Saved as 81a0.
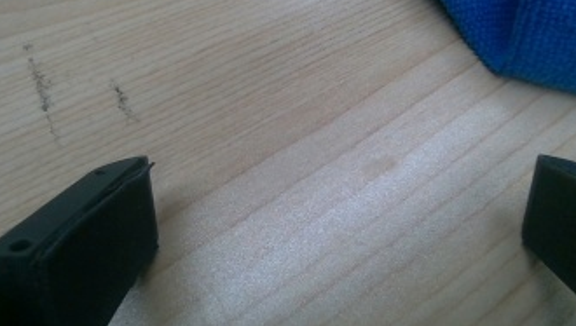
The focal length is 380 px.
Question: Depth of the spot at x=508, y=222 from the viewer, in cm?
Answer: 9.6 cm.

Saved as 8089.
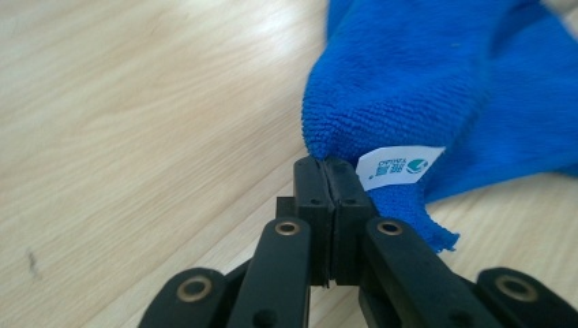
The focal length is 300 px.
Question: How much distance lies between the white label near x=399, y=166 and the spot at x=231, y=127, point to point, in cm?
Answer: 9.6 cm.

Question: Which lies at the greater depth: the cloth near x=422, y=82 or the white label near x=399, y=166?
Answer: The cloth.

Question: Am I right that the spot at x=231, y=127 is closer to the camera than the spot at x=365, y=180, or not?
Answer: No.

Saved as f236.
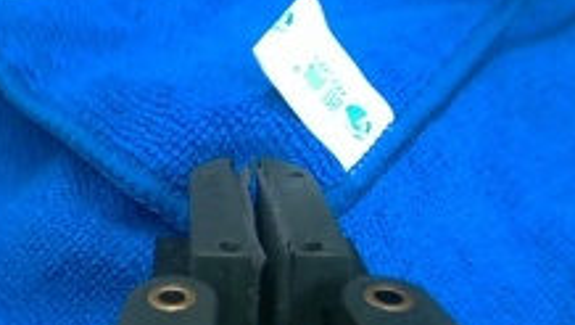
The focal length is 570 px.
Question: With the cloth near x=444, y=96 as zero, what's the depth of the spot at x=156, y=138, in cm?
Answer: -5.4 cm.

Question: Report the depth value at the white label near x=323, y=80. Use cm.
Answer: 14.2 cm.

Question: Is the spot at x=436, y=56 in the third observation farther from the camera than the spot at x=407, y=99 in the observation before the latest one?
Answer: Yes.

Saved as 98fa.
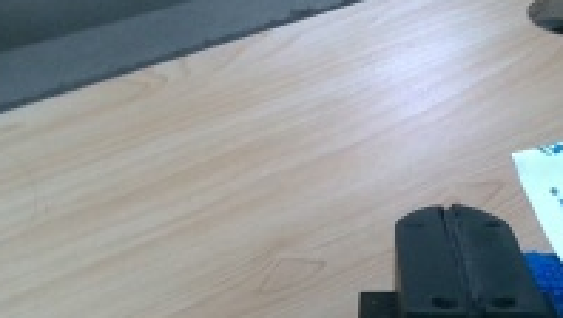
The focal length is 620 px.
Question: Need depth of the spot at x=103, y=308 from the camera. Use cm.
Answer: 27.1 cm.

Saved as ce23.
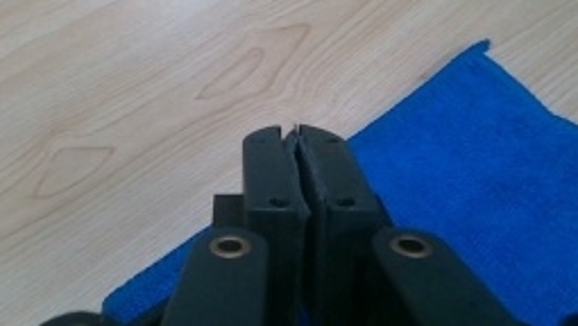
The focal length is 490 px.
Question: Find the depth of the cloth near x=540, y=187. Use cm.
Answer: 18.9 cm.

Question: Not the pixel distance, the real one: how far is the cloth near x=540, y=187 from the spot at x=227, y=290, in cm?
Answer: 15.9 cm.

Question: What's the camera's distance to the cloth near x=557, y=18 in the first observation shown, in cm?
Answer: 9.9 cm.

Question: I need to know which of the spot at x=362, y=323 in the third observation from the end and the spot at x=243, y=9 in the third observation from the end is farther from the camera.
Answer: The spot at x=243, y=9 in the third observation from the end.

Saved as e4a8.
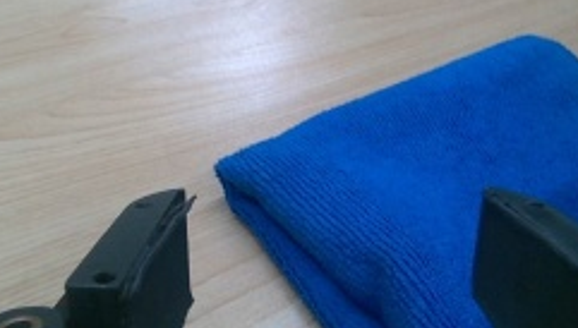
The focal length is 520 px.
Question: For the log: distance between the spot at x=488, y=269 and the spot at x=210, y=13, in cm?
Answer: 21.8 cm.

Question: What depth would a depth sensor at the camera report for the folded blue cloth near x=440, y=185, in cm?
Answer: 18.3 cm.

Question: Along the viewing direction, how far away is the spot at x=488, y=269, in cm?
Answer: 9.7 cm.

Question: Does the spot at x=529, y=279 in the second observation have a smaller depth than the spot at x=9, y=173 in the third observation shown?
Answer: Yes.

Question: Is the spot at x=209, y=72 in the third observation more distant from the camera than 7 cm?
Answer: Yes.

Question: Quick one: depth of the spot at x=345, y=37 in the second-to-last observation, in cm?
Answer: 21.3 cm.

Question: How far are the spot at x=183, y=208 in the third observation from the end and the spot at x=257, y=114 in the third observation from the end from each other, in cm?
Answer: 7.5 cm.

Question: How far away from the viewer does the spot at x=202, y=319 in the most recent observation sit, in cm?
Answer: 15.8 cm.

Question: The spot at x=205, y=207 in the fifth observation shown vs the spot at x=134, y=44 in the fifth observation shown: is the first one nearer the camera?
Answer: Yes.

